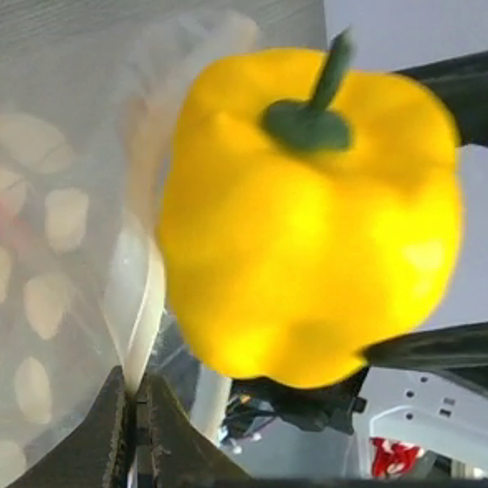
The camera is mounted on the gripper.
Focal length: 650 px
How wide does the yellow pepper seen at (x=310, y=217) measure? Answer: 6.9 cm
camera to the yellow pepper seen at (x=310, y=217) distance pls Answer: 14.2 cm
